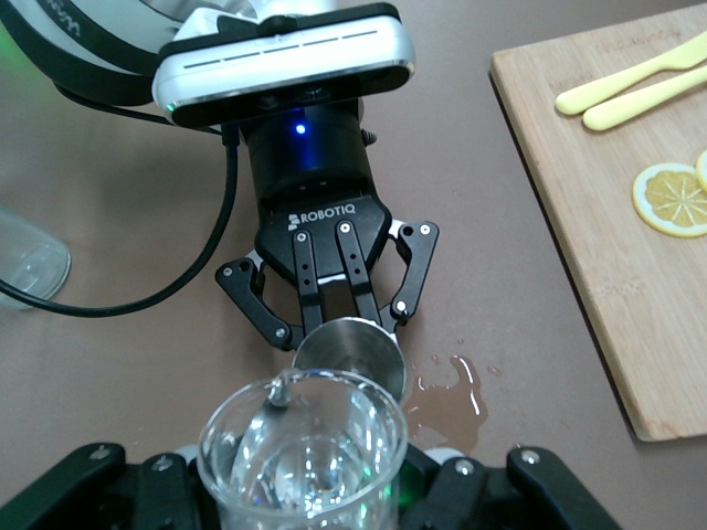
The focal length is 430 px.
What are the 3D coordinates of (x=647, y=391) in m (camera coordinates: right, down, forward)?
(0.176, 0.075, 0.255)

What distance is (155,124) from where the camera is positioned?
44.9cm

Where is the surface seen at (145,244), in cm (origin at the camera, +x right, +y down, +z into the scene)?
(-19.1, -2.1, 38.5)

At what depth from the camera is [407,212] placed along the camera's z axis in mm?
355

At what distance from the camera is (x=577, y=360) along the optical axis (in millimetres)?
286

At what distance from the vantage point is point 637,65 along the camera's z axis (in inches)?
13.74

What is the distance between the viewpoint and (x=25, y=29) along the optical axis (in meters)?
0.247

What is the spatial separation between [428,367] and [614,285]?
0.137m

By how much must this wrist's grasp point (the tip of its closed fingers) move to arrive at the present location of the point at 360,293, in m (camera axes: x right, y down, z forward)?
(0.013, -0.047, 0.053)

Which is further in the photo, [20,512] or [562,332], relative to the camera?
[562,332]

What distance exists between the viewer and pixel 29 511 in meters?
0.082

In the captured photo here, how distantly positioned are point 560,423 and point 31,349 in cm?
41.7

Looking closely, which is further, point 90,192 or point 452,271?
point 90,192

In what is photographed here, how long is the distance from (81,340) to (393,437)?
340 millimetres

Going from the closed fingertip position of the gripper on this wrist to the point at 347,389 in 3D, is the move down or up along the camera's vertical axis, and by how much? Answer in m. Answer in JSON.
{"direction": "up", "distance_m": 0.023}

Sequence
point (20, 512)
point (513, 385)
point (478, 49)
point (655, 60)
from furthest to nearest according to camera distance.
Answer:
point (478, 49) → point (655, 60) → point (513, 385) → point (20, 512)

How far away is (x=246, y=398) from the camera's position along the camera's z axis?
0.127m

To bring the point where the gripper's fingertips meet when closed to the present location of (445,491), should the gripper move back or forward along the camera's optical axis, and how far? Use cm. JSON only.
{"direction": "back", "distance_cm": 6.3}

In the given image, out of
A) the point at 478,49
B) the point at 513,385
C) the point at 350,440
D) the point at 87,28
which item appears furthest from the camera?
the point at 478,49

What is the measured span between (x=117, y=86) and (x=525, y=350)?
12.52 inches

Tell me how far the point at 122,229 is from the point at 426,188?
11.12 inches

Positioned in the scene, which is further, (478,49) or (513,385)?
(478,49)

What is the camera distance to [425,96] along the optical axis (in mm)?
403

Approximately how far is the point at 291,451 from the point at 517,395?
211 millimetres

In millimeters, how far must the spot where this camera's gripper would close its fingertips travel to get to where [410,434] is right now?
139

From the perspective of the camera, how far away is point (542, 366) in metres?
0.288

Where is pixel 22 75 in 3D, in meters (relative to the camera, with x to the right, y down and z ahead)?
(-0.410, -0.236, 0.521)
